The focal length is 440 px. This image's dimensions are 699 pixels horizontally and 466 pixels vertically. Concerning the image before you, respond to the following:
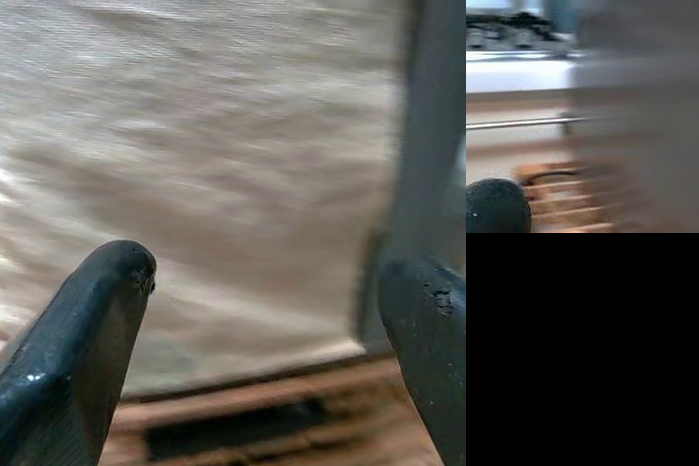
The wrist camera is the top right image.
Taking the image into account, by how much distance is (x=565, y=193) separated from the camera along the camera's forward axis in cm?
66.4

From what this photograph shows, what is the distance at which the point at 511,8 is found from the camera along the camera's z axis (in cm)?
94.0

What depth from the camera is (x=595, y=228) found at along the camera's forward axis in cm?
55.3

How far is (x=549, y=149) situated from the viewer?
0.738 metres

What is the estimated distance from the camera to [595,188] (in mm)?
611

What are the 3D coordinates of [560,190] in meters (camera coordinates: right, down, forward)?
(-0.032, 0.115, 0.668)

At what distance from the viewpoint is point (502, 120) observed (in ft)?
2.294

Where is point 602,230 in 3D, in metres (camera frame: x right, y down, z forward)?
(0.027, 0.147, 0.551)

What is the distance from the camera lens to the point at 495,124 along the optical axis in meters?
0.686

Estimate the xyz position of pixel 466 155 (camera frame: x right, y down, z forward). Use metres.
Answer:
(-0.179, 0.062, 0.697)

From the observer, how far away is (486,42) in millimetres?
779

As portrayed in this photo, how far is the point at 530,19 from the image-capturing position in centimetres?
94.4
